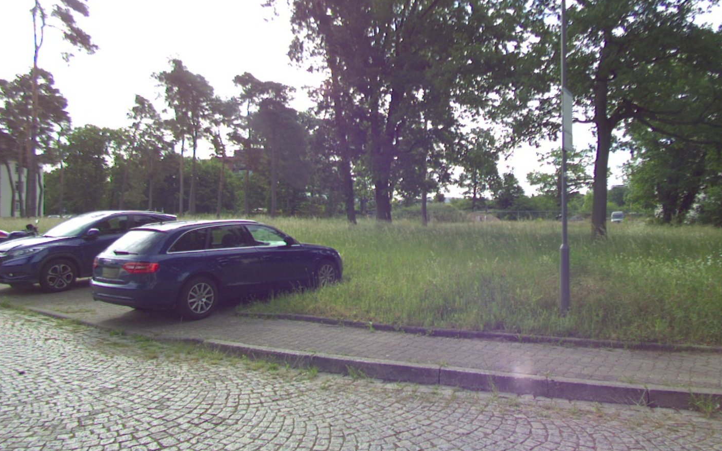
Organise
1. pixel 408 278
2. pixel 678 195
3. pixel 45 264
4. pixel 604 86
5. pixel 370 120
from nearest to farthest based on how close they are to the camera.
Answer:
1. pixel 408 278
2. pixel 45 264
3. pixel 604 86
4. pixel 370 120
5. pixel 678 195

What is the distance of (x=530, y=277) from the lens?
7.54 m

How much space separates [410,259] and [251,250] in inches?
156

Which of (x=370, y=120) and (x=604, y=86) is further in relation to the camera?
(x=370, y=120)

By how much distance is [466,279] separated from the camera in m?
7.56

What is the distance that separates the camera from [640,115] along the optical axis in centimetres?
2058

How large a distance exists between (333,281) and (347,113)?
19802 mm

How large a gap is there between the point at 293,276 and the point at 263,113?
58810 millimetres

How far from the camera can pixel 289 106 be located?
67170 millimetres

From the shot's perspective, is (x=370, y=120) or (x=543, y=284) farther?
(x=370, y=120)

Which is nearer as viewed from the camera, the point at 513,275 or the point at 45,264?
the point at 513,275

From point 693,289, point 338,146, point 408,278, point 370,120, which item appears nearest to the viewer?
point 693,289

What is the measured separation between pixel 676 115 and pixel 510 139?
8.44 metres

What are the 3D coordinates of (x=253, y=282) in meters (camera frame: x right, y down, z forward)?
(-1.74, 0.90, 8.41)

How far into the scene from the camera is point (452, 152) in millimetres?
33888

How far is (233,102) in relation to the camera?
68.0 m

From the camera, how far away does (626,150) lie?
47520 millimetres

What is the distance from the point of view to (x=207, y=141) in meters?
69.5

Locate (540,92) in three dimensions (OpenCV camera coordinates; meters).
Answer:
(6.67, -4.81, 18.54)

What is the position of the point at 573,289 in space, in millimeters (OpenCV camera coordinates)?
(2658, 770, 6331)

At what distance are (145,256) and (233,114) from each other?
2536 inches

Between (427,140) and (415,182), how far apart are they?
117 inches

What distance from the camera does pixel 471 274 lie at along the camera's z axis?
307 inches
